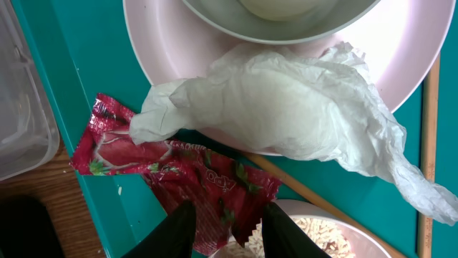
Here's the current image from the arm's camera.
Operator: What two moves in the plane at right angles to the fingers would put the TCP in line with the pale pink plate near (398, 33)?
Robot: right by 10.5 cm; up by 6.3 cm
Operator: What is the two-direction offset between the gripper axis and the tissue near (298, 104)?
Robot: right by 3.2 cm; up by 3.5 cm
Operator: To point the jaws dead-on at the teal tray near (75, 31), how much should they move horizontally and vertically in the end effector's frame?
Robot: left by 10.6 cm; up by 6.3 cm
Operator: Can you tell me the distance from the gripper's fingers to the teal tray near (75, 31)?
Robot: 15.9 cm
